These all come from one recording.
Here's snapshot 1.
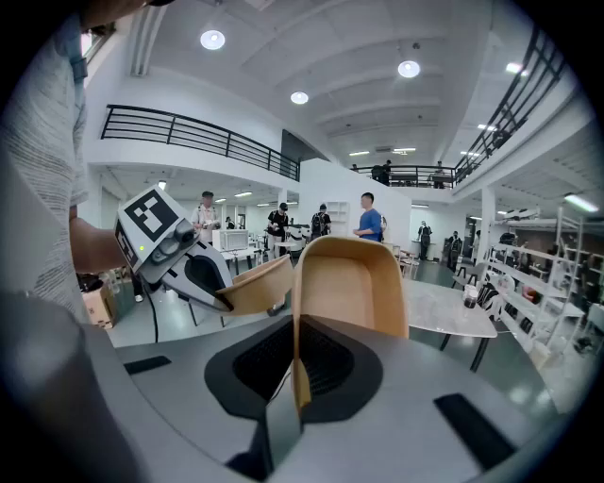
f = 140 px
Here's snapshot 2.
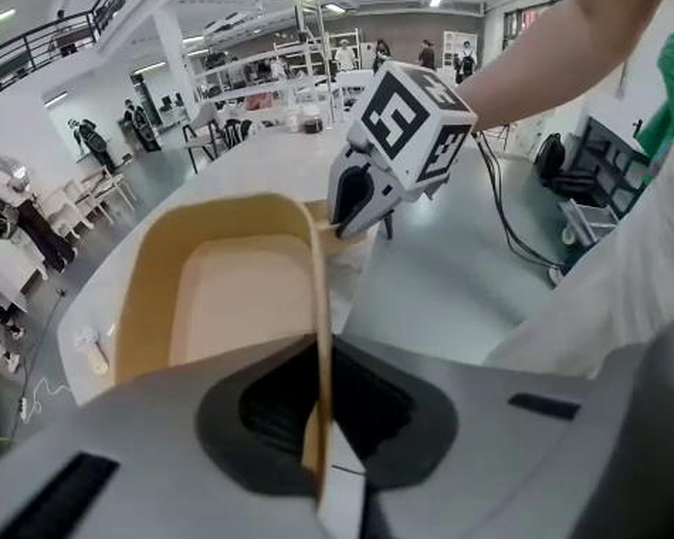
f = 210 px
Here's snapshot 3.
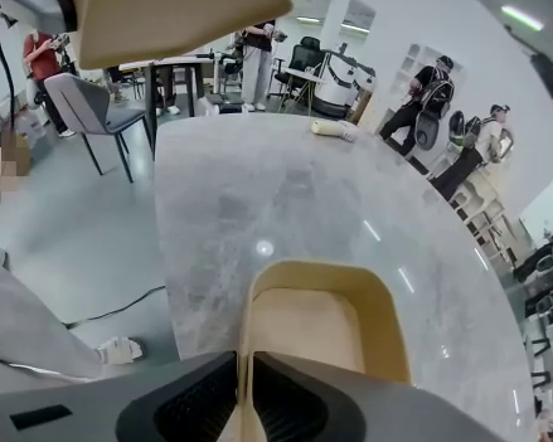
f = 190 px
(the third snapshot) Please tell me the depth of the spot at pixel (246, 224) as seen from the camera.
0.19 m
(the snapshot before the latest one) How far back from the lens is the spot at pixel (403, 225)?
1.43 m
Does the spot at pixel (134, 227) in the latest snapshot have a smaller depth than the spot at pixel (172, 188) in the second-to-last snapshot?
Yep
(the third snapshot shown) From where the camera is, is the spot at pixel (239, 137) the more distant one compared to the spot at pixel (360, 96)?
Nope
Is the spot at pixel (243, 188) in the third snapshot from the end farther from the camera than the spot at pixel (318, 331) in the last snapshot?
Yep
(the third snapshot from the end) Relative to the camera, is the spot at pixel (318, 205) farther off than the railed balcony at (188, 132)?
Yep
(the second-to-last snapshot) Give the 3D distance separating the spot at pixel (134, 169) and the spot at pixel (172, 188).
2.29 m
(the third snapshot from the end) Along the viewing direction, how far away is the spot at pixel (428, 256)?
4.40 m
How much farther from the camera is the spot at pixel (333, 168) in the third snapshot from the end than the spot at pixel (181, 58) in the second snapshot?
2.60 m
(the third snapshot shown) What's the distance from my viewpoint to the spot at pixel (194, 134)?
0.30 m
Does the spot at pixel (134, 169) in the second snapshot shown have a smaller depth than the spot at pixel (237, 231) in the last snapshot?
Nope
